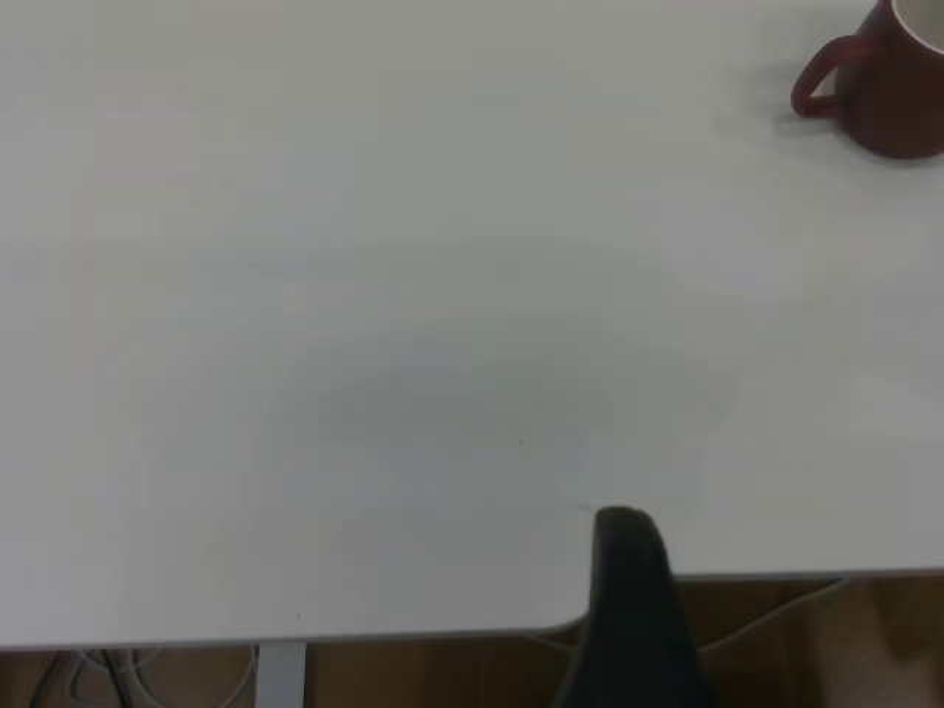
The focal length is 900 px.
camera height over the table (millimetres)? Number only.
468

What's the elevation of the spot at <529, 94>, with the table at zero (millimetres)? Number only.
0

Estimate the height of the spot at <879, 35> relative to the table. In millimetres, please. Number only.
78

